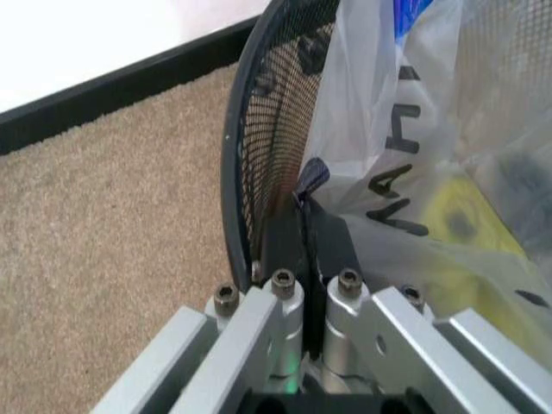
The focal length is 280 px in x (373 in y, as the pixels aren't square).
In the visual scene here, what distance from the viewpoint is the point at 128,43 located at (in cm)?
36.0

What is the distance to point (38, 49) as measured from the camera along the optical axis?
12.65 inches

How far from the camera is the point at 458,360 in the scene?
6.1 cm

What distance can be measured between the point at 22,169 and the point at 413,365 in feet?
1.659

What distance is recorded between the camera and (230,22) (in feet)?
1.301

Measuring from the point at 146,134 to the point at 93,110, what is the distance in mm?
76

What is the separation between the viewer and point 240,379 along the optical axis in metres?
0.062

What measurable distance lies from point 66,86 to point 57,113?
3.8 centimetres

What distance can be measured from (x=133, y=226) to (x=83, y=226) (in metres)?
0.066

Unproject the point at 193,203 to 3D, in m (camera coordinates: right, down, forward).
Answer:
(-0.112, -0.006, 0.389)

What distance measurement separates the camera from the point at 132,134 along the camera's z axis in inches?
16.05

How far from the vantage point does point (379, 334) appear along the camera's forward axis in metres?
0.076

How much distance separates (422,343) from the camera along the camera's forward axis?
6.5cm

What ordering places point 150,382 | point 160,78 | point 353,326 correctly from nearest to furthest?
point 150,382
point 353,326
point 160,78

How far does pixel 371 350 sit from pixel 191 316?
0.170 ft

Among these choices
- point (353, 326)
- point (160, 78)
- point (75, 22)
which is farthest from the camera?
point (160, 78)

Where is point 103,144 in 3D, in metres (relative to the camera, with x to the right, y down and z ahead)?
(-0.248, -0.070, 0.402)

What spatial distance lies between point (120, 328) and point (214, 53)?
0.311m

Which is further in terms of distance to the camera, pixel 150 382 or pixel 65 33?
pixel 65 33

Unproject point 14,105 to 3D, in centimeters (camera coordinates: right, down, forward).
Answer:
(-33.2, -9.9, 35.4)

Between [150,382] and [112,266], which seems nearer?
[150,382]

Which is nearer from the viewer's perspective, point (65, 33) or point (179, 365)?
point (179, 365)

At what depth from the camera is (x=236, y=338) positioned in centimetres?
6.9
